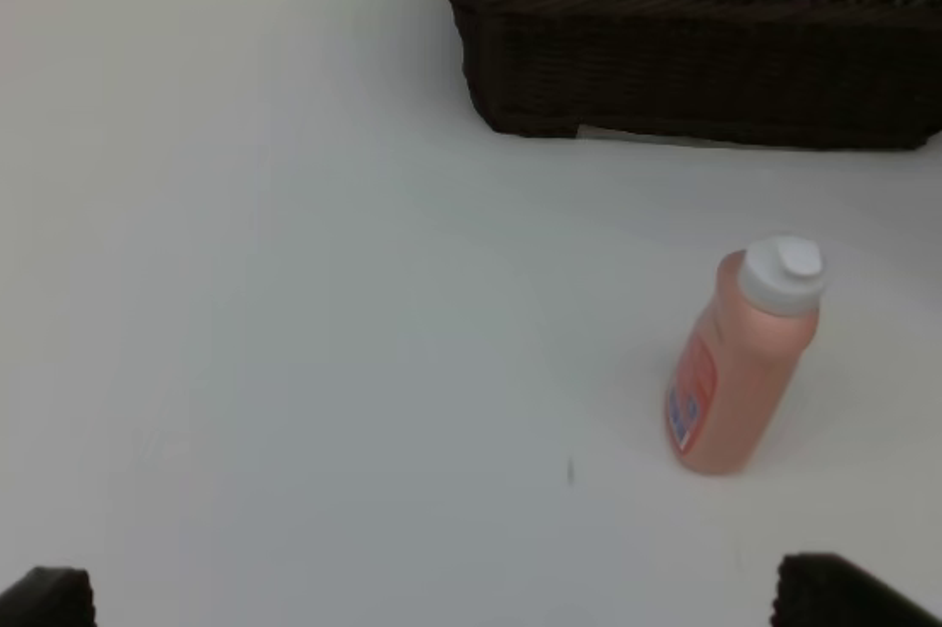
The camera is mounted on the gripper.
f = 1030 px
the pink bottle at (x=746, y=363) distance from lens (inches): 14
